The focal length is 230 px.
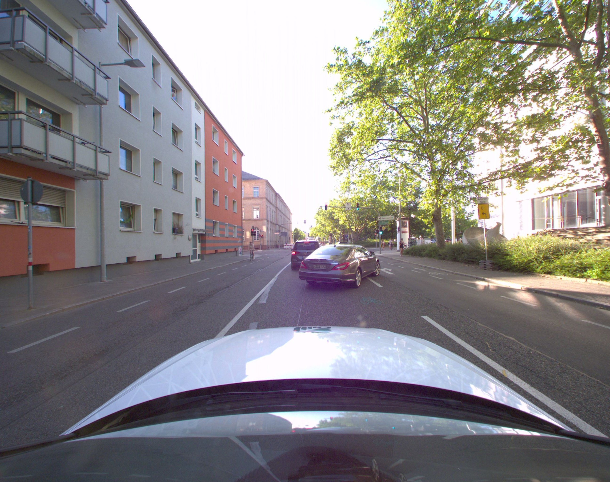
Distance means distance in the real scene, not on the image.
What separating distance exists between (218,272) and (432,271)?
11.3m

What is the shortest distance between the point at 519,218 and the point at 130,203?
33428 mm

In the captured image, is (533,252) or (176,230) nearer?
(533,252)

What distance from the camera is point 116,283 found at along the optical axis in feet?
29.3

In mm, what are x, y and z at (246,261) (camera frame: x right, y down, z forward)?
(-5340, 1859, 19380)

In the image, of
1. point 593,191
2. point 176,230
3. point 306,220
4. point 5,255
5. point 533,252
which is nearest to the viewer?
point 5,255

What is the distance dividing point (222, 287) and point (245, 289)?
3.80 ft

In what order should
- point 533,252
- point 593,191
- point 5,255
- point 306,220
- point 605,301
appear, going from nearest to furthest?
point 605,301, point 5,255, point 593,191, point 533,252, point 306,220

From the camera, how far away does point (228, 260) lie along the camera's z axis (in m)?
19.3

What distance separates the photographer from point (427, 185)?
15865 millimetres

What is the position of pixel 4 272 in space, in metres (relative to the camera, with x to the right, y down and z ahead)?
(-8.43, 0.89, 6.32)

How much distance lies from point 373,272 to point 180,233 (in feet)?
39.9

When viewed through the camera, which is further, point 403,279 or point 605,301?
point 403,279

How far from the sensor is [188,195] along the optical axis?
15831 millimetres

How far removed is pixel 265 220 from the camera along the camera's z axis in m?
44.5

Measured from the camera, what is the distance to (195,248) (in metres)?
17.6

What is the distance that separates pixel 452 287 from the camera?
289 inches

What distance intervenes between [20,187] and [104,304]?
15.5ft

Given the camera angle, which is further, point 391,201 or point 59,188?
point 391,201

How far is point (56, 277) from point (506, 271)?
56.8 ft

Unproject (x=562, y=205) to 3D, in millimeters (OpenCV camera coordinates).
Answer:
(23405, -3078, 21066)

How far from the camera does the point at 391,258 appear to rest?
1983 centimetres

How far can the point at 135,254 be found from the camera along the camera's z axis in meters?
11.0
